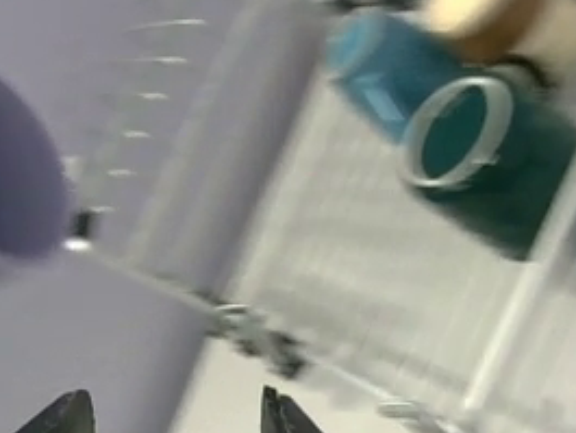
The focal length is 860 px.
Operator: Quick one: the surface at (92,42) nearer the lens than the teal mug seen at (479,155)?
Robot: No
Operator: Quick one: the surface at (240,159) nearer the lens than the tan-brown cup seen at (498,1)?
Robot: No
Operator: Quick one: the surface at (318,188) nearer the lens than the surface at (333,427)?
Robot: No
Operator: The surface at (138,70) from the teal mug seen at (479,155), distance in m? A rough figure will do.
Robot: Taking depth into account, the surface at (138,70) and the teal mug seen at (479,155) are 0.48 meters apart.
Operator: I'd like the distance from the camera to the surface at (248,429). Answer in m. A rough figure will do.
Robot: The distance between the lens and the surface at (248,429) is 0.76 meters.
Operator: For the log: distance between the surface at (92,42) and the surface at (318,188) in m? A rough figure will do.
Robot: The surface at (318,188) lies at a distance from the surface at (92,42) of about 0.26 meters.
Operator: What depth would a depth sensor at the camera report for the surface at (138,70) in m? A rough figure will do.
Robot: Along the camera's viewing axis, the surface at (138,70) is 0.87 meters out.
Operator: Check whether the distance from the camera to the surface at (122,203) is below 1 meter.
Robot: Yes
